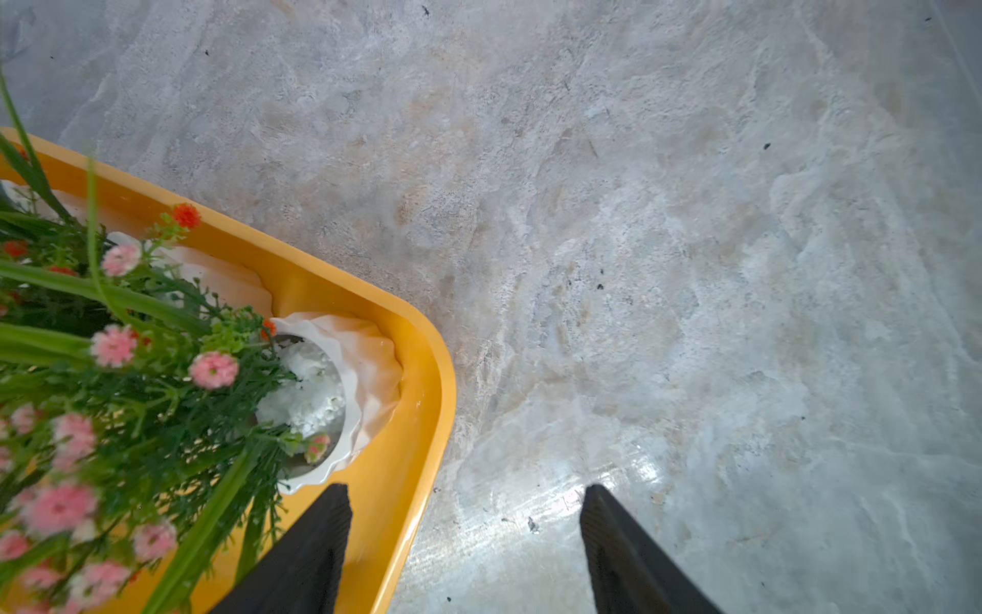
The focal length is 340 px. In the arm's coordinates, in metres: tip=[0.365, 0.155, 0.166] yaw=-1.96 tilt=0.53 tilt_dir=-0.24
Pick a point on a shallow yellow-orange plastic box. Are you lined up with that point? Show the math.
Shallow yellow-orange plastic box: pixel (390, 476)
Where the gripper would land: (491, 396)
Offset right in the image ≈ -0.072 m
Offset up in the image ≈ -0.053 m
Image right, in the arm's axes = (cos(yaw), sin(yaw)) = (cos(-1.96), sin(-1.96)) = (-0.379, -0.925)
Image up, in the arm's axes = (-sin(yaw), cos(yaw)) = (0.925, -0.379)
Move = offset right × image right + offset up × image up = -0.072 × (-0.379, -0.925) + (-0.053) × (0.925, -0.379) = (-0.022, 0.087) m
Goal = tip + move = (0.365, 0.155) + (-0.022, 0.087) = (0.343, 0.242) m
Distance to move = √((-0.022)² + 0.087²) = 0.090 m
Lined up (within 0.02 m)? 0.090 ≥ 0.02, so no
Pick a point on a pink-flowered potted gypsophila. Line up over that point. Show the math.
Pink-flowered potted gypsophila: pixel (110, 354)
Where the gripper would land: (491, 396)
Offset right in the image ≈ -0.108 m
Offset up in the image ≈ 0.038 m
Image right, in the arm's axes = (cos(yaw), sin(yaw)) = (cos(-1.96), sin(-1.96)) = (-0.379, -0.925)
Image up, in the arm's axes = (-sin(yaw), cos(yaw)) = (0.925, -0.379)
Move = offset right × image right + offset up × image up = -0.108 × (-0.379, -0.925) + 0.038 × (0.925, -0.379) = (0.076, 0.085) m
Goal = tip + move = (0.365, 0.155) + (0.076, 0.085) = (0.441, 0.240) m
Distance to move = √(0.076² + 0.085²) = 0.114 m
Already lined up (within 0.02 m)? 0.114 ≥ 0.02, so no
